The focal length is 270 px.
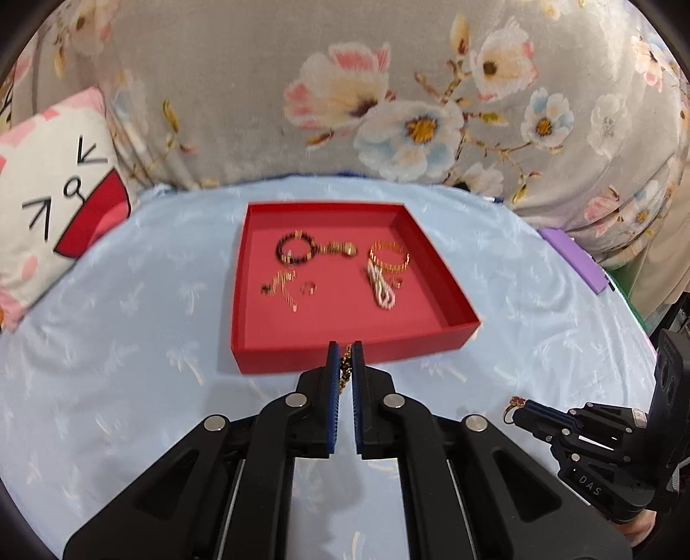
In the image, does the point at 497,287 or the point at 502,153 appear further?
the point at 502,153

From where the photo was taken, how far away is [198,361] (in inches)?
8.82

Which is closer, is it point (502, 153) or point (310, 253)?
point (310, 253)

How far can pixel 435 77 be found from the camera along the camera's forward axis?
34.8 centimetres

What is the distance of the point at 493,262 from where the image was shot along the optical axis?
0.42 metres

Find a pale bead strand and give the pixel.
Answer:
(382,290)

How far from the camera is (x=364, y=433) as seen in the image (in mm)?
65

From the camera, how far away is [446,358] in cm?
27.0

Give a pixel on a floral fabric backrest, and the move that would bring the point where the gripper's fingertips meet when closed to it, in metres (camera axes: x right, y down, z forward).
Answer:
(345, 86), offset (0.000, -0.364, 0.235)

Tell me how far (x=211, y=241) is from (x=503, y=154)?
619 millimetres

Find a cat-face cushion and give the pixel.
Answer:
[56,194]

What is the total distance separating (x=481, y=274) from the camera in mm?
392

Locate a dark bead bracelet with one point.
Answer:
[294,252]

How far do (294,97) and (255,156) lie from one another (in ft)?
0.47

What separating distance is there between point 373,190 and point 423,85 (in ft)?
0.75

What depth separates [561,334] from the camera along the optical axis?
31.4 cm

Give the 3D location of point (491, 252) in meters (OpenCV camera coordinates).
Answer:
(0.274, -0.051, 0.441)

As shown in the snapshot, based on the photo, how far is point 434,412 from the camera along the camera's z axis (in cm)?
22.1

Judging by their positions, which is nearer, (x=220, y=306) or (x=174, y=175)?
(x=220, y=306)

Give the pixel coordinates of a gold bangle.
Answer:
(389, 257)

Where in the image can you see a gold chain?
(345,371)

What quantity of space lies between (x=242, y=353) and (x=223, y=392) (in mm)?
54

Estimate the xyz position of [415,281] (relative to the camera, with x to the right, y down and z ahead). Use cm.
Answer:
(9.5, 0.2, 35.2)
